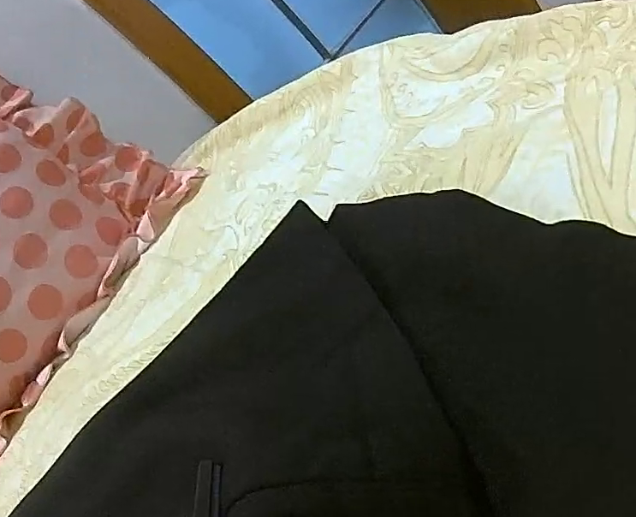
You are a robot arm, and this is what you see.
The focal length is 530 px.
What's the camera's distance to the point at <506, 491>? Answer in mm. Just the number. 110
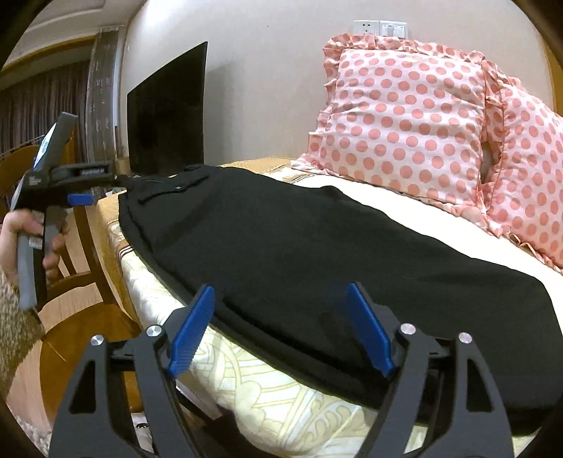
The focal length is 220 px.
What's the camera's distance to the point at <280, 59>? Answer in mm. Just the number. 621
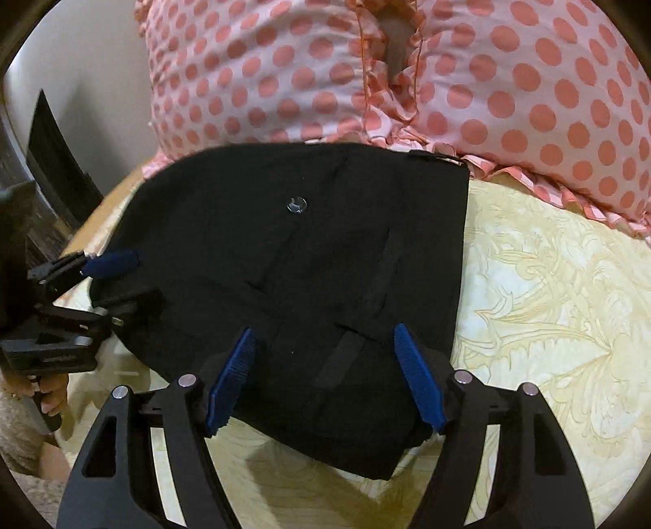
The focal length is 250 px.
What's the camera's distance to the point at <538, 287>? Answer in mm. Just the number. 130
